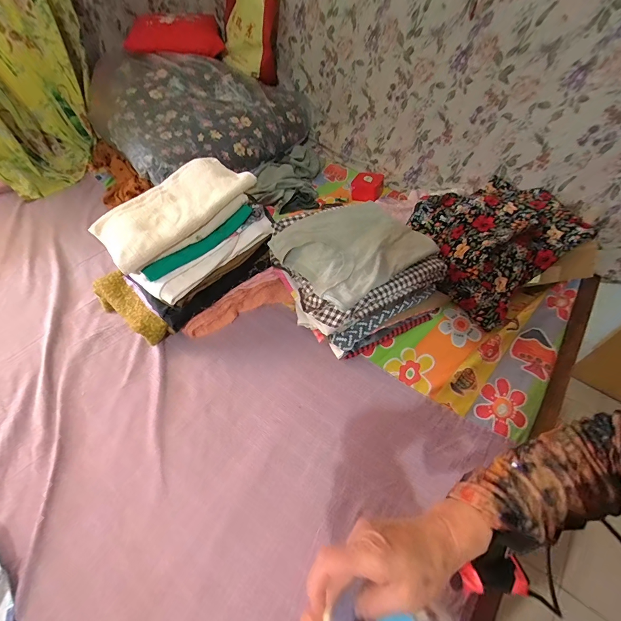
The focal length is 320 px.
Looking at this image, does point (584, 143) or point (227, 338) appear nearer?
point (227, 338)

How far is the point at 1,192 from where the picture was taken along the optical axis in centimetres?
118.0

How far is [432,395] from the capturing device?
68.9 centimetres

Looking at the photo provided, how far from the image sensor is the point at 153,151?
3.588 feet

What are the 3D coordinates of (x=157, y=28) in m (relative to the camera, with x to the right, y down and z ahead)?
(-0.606, -1.115, 1.279)

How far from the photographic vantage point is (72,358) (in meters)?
0.719

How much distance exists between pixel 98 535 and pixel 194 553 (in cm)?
16.1

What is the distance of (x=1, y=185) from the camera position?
3.844ft

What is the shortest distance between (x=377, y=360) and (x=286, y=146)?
3.185 ft

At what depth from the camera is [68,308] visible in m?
0.823

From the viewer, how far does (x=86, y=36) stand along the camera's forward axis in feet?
4.196

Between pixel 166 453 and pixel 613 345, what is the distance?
188.3cm

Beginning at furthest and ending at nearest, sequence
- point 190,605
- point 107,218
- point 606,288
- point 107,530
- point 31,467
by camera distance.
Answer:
point 606,288 > point 107,218 > point 31,467 > point 107,530 > point 190,605

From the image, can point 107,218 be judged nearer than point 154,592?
No

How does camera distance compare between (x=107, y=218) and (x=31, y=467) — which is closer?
(x=31, y=467)

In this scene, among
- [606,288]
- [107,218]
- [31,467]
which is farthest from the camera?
[606,288]

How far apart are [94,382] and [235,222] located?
456mm

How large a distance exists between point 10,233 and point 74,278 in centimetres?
37.3

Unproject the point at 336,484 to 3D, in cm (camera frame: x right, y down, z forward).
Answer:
(4.6, 30.9, 57.3)

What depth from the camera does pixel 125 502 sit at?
0.550 meters

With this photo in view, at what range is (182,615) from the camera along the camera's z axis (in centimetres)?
46.7

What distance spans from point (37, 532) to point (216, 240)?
0.595 metres

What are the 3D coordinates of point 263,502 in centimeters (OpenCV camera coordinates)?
(-8.1, 33.1, 55.8)
